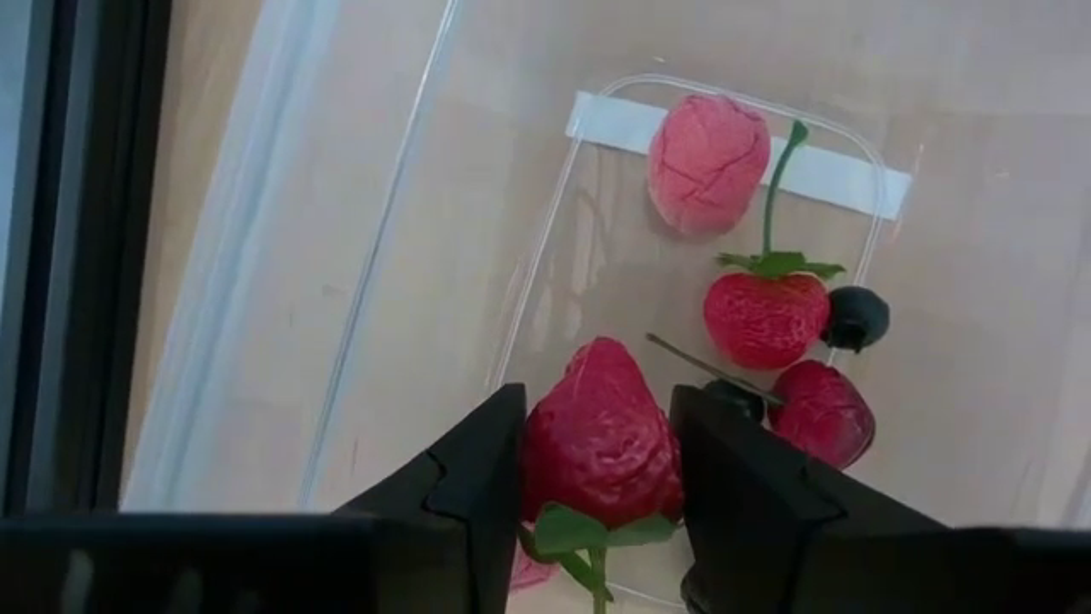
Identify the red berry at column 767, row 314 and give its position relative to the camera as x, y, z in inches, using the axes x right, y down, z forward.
[1.8, 0.0, 4.6]

